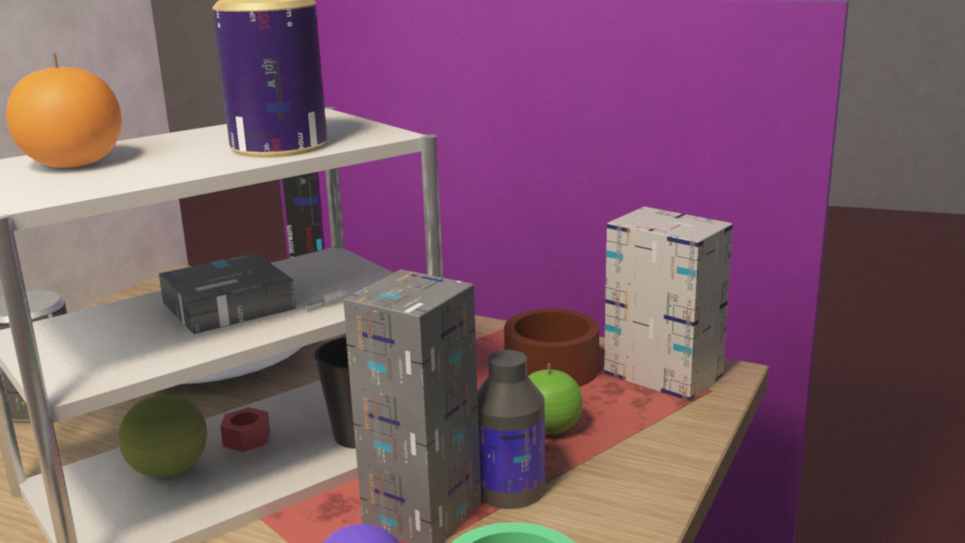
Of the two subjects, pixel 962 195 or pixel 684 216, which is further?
pixel 962 195

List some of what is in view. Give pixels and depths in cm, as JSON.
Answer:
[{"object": "nut", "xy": [245, 429], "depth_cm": 83.4}, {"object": "plug", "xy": [329, 299], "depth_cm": 78.8}]

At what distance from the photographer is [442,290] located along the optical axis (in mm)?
692

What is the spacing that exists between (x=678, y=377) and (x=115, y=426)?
1.755ft

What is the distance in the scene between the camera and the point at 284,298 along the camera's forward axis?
0.779m

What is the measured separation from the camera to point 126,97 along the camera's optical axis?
1.208m

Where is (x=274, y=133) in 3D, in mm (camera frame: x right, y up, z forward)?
(-151, 100, 702)

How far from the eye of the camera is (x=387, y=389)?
0.688 m

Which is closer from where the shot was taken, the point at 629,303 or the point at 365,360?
the point at 365,360

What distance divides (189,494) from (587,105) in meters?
0.725

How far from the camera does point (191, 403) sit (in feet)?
2.643

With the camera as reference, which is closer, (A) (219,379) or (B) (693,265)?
(B) (693,265)

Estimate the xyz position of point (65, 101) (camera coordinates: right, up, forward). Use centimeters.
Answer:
(-28.5, 11.6, 66.0)

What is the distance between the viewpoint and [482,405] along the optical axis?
29.42 inches

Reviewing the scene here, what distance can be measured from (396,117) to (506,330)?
0.530 m

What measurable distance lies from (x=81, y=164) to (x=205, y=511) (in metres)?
0.281

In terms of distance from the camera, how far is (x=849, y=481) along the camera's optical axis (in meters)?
2.147

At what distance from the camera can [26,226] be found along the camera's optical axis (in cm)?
59.8
